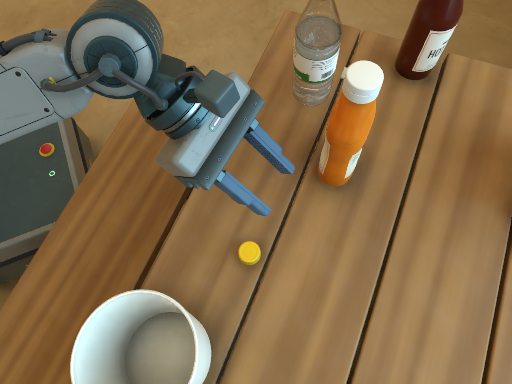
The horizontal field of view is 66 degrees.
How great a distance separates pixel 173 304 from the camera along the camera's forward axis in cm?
42.9

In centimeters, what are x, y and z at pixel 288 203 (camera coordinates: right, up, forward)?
(4.8, -1.7, 57.9)

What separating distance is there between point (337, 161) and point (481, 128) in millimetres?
268

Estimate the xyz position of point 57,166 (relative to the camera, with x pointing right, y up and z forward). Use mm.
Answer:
(-608, 78, 1200)

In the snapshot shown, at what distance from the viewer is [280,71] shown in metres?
0.674

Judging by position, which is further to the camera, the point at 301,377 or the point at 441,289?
the point at 441,289

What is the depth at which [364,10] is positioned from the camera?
172.7 centimetres

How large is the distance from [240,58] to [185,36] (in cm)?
27.9

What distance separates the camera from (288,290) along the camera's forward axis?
0.529 metres

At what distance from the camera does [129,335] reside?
0.506 metres

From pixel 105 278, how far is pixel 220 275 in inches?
16.69

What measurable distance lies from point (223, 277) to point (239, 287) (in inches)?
1.04

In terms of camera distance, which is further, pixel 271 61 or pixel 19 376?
pixel 19 376

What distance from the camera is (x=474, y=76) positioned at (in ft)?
2.129

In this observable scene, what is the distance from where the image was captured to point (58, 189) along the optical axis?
1.169 m

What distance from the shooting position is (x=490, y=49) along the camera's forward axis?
63.34 inches

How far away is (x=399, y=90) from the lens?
64.6cm

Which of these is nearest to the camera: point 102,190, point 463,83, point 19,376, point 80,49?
point 80,49

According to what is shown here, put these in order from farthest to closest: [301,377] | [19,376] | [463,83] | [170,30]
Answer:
[170,30] → [19,376] → [463,83] → [301,377]

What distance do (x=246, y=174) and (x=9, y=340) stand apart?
0.636 meters

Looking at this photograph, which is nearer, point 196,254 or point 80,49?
point 80,49

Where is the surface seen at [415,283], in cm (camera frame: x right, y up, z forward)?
(21.4, -12.2, 52.4)

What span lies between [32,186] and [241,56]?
0.959m
